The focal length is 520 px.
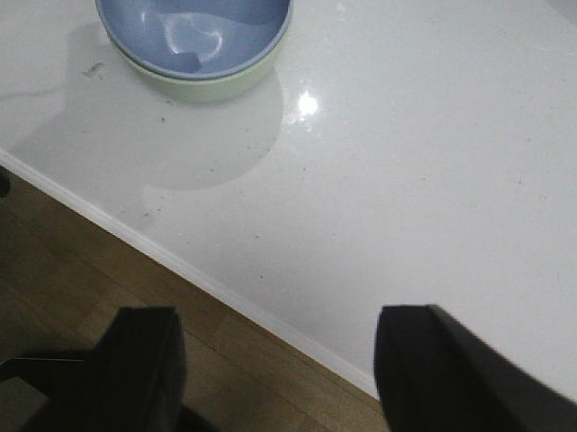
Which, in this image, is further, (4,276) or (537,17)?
(4,276)

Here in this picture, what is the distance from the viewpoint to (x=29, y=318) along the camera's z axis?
1113mm

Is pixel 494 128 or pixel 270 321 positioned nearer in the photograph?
pixel 270 321

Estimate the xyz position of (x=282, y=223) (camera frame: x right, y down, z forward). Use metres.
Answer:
(-0.005, 0.006, 0.373)

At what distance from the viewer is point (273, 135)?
15.74 inches

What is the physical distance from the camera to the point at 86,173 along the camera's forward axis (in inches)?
14.95

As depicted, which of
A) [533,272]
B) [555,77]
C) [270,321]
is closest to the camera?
[270,321]

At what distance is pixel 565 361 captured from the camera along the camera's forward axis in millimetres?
348

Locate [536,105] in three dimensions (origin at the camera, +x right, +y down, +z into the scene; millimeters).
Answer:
(195, -87, 421)

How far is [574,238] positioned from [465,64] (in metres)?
0.160

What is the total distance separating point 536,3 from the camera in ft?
1.509

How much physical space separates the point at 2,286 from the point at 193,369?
18.22 inches

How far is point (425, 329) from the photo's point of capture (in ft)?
0.333

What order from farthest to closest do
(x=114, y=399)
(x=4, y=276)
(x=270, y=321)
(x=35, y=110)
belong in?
(x=4, y=276) > (x=35, y=110) > (x=270, y=321) > (x=114, y=399)

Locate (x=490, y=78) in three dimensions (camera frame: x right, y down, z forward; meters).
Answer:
(0.163, -0.111, 0.428)

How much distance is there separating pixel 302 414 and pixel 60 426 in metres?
1.058

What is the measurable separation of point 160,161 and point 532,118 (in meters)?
0.289

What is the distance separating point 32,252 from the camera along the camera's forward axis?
1.165m

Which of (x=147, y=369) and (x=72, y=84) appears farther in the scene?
(x=72, y=84)

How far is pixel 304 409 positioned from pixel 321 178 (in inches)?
31.50

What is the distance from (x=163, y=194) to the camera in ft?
1.236

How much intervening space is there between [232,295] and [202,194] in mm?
79

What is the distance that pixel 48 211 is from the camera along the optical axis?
47.27 inches
